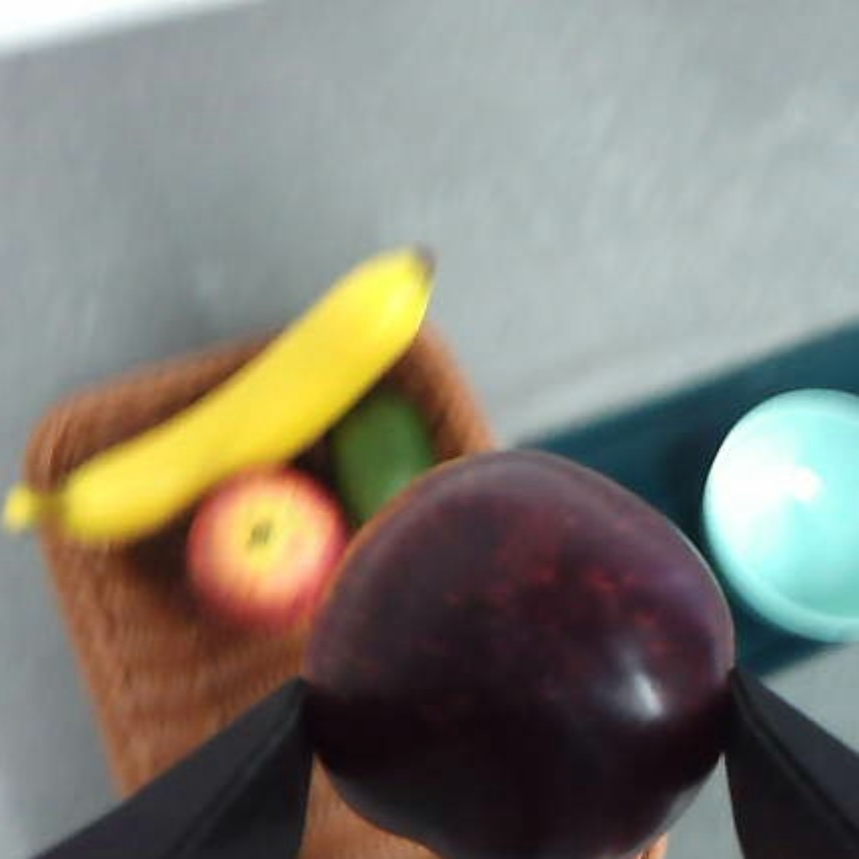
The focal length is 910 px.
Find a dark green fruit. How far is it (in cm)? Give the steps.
Position in the image: (381, 449)
Edge pixels: (335, 485), (419, 414)
Span in pixels = sqrt((419 - 335)^2 + (485 - 414)^2) = 110 px
True span ≈ 5.2 cm
Depth = focal length * true span / span in pixels = 910 * 5.2 / 110 = 43.0 cm
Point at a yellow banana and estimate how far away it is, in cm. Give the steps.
Position in the image: (245, 407)
Edge pixels: (59, 531), (432, 293)
Span in pixels = sqrt((432 - 59)^2 + (531 - 293)^2) = 442 px
True span ≈ 18.7 cm
Depth = focal length * true span / span in pixels = 910 * 18.7 / 442 = 38.5 cm
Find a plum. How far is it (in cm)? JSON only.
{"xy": [523, 689], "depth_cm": 10.4}
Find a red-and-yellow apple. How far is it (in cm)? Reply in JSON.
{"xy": [265, 549], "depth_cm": 38.1}
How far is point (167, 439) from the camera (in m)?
0.405
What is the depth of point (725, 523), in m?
0.475
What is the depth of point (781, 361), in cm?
54.0
